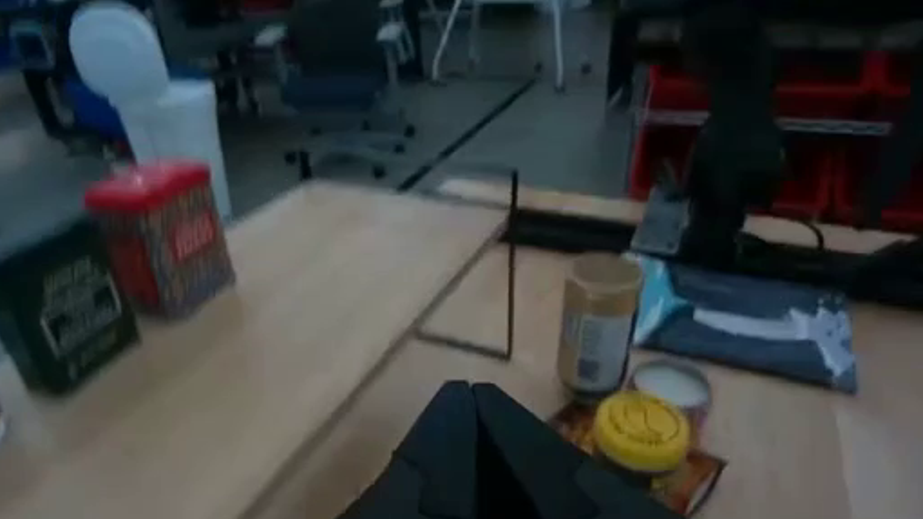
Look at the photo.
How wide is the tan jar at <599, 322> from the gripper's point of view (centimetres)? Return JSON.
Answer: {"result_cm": 5.4}
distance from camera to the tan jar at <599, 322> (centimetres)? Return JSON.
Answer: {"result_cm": 43.9}
